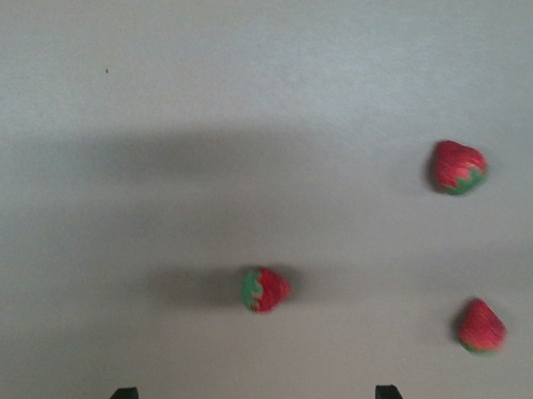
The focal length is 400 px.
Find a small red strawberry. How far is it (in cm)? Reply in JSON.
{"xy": [460, 167], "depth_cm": 25.3}
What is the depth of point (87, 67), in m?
0.252
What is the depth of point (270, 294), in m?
0.281
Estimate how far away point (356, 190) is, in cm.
27.6
